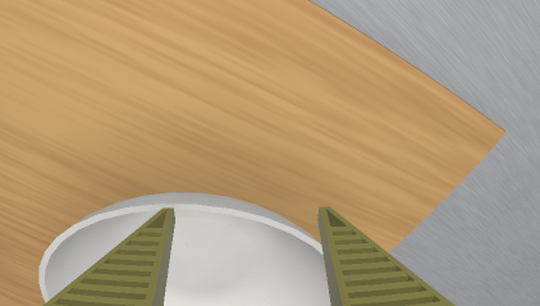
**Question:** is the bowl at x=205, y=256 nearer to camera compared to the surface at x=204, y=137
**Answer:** no

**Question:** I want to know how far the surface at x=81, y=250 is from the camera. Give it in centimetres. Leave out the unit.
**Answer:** 19.8

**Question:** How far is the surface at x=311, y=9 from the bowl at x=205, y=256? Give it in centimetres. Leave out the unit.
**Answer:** 14.0

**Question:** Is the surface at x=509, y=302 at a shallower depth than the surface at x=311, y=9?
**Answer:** no

